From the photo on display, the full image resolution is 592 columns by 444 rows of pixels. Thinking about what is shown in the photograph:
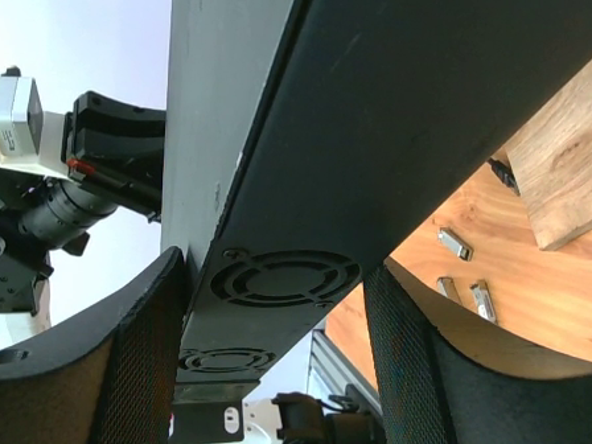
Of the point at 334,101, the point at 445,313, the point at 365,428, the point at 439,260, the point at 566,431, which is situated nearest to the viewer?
the point at 566,431

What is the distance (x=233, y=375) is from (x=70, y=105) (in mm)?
780

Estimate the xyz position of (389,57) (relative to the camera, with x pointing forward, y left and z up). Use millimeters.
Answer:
(67, -12, 22)

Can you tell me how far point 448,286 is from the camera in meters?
0.569

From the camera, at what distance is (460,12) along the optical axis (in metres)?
0.062

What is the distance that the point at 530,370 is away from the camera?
62mm

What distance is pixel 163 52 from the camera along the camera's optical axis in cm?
87.6

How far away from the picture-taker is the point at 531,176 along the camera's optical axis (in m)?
0.438

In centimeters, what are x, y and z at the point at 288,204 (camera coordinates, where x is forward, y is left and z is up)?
(9.6, 0.1, 0.3)

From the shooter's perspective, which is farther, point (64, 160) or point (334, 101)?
point (64, 160)

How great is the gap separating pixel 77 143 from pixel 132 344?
12.10 inches

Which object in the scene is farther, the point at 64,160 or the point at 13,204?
the point at 13,204

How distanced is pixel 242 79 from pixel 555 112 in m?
0.402

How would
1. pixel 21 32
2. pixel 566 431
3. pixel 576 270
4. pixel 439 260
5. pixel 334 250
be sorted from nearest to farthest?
pixel 566 431
pixel 334 250
pixel 576 270
pixel 439 260
pixel 21 32

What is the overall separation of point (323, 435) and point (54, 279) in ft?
1.726

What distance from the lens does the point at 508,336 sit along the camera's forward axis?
0.085m

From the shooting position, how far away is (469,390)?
70 mm

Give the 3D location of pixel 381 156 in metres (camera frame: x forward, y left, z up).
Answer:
(0.086, -0.014, 0.011)

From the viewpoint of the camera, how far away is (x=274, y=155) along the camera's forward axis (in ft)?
0.272

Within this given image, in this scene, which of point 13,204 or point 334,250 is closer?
point 334,250

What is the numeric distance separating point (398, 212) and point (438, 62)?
0.131 feet

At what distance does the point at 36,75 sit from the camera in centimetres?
82.9

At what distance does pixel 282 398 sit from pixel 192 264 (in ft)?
1.985
